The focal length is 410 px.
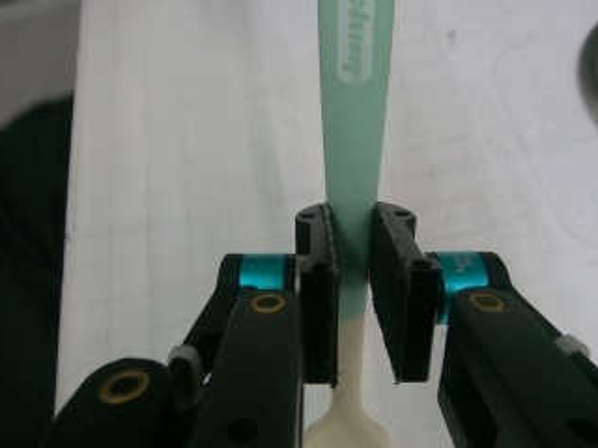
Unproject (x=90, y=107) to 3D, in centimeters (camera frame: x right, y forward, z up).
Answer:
(-13.9, 27.3, 7.8)

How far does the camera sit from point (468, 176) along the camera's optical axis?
22.5 centimetres

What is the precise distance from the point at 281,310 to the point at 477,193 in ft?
0.619

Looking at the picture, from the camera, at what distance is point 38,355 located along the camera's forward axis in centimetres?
29.7

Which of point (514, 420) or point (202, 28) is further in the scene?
point (202, 28)

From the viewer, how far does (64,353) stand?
0.213 meters

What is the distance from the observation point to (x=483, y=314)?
0.207 ft

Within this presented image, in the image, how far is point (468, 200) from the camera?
219 millimetres

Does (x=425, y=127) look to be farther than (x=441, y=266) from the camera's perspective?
Yes

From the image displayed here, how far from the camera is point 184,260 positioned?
0.225 meters

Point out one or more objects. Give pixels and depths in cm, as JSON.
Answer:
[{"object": "mint-green brush", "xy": [354, 140], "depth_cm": 8.5}]

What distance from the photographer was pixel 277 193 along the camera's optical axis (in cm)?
23.4

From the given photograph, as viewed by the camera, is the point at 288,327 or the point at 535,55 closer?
the point at 288,327

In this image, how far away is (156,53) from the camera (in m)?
0.285

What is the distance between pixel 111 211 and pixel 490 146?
22.4cm

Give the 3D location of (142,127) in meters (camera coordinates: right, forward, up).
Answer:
(-0.100, 0.262, 0.062)

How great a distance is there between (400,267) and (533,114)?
21.2 centimetres

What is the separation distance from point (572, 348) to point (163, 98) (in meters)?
0.267
